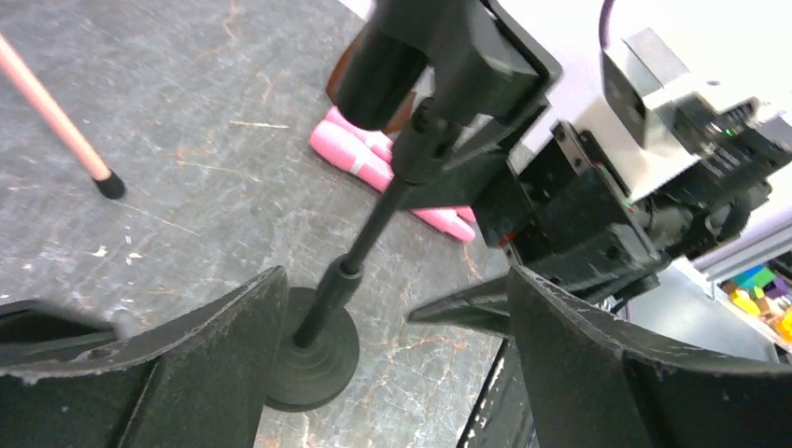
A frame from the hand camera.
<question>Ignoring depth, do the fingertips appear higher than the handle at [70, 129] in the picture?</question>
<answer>No</answer>
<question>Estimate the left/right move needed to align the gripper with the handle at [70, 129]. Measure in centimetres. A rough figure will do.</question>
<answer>25 centimetres left</answer>
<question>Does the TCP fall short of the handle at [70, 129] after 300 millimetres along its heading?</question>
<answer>No</answer>
